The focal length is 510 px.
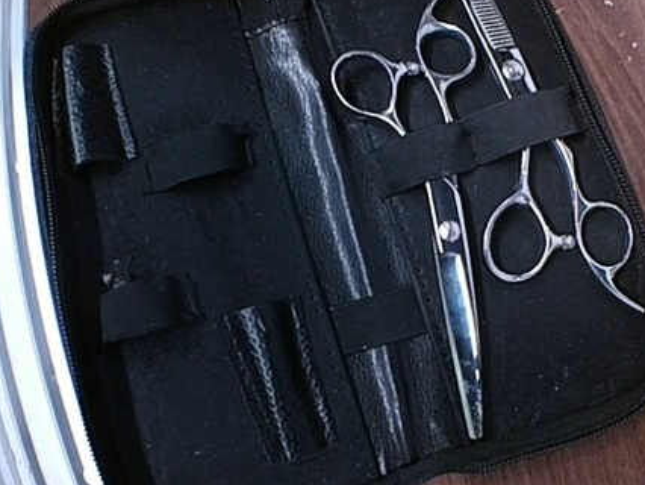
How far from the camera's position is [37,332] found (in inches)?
8.64

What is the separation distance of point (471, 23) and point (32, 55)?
17.1cm

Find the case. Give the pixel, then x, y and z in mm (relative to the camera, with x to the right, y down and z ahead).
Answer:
[199, 297], at (-42, 18, 171)

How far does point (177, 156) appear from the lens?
0.572 ft

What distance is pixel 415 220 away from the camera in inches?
6.94

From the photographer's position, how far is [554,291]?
0.536ft

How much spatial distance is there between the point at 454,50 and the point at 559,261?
0.086 metres

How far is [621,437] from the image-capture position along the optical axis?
6.23 inches

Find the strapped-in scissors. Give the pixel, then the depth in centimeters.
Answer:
(453, 244), 16.9 centimeters

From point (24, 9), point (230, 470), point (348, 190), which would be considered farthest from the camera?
point (24, 9)

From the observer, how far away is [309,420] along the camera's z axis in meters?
0.165

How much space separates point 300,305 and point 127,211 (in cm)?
7.0

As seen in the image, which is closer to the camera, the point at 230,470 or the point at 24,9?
the point at 230,470

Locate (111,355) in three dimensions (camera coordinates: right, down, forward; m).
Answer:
(-0.071, 0.037, 0.160)

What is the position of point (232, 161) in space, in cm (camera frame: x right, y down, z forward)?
(-3.2, -2.8, 17.7)

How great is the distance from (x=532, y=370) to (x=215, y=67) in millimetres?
163

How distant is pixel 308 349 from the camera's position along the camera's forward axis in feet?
0.564

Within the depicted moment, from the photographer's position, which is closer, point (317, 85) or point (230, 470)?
point (230, 470)

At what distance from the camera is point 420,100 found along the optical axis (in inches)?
7.11
